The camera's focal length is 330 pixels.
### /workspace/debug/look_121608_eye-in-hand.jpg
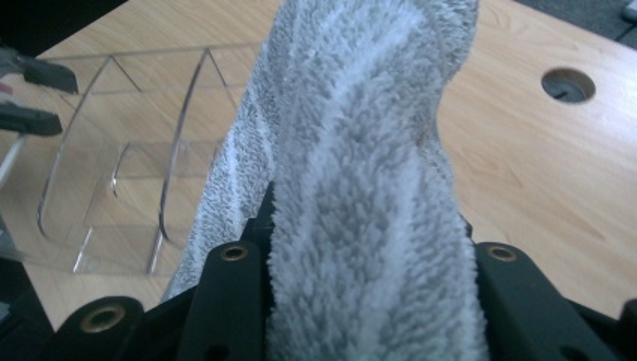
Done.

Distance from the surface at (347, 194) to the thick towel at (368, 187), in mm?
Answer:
4 mm.
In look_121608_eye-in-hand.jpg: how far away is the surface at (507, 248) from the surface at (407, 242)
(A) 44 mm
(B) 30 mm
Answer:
(B)
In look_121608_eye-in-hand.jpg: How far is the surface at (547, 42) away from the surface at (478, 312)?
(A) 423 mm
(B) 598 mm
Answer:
(A)
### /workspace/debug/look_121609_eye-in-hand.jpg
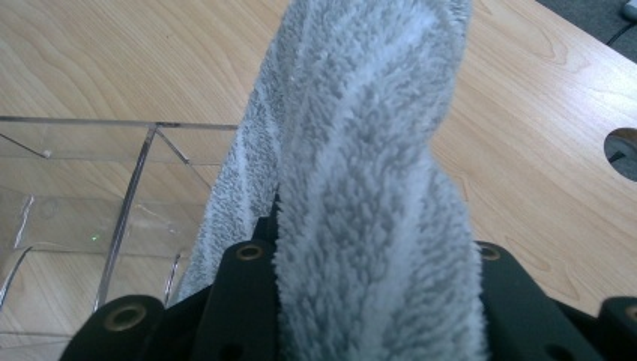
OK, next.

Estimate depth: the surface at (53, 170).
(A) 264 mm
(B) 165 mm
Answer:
(A)
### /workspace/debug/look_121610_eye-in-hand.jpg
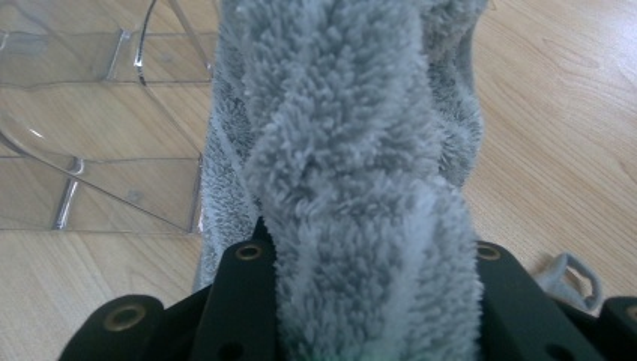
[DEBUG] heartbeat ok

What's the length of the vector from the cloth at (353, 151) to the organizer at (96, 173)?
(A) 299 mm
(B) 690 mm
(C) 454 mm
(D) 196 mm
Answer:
(D)
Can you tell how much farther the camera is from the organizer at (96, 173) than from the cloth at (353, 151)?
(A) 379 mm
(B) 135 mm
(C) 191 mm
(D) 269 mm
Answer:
(B)
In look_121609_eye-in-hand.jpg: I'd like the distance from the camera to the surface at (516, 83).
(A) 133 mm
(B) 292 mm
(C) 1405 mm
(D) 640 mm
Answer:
(B)
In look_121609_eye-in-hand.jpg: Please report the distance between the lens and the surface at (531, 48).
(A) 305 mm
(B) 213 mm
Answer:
(A)
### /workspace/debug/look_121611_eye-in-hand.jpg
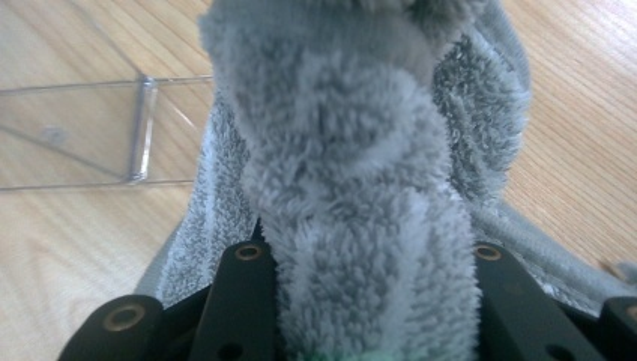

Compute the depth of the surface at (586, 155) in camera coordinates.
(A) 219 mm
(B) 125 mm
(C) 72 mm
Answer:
(B)
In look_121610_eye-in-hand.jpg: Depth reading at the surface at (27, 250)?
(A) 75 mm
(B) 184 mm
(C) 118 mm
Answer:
(B)
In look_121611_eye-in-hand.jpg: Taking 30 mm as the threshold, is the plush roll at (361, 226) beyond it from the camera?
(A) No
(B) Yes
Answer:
(B)
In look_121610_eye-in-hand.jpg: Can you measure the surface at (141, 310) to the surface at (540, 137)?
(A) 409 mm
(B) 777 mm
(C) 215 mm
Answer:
(C)
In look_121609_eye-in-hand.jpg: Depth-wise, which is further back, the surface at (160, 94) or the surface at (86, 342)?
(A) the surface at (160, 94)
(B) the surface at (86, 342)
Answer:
(A)
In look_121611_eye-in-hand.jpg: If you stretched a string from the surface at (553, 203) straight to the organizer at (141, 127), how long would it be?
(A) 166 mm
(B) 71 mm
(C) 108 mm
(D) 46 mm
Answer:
(A)
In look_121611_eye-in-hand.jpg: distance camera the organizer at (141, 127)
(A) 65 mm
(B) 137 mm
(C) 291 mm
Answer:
(B)
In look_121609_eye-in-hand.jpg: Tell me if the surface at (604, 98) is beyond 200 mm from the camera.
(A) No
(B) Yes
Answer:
(B)
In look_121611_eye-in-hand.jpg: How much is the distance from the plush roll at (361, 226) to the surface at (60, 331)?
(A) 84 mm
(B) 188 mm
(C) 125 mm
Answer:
(C)
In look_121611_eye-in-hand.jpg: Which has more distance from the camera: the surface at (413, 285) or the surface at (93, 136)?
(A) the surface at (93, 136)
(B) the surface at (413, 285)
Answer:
(A)
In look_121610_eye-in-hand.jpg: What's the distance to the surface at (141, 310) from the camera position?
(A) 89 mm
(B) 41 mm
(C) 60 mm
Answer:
(C)
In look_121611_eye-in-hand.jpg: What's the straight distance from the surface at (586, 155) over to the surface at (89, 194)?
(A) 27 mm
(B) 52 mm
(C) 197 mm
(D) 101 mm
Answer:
(C)
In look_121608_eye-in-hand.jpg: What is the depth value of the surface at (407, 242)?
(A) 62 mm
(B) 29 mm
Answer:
(A)
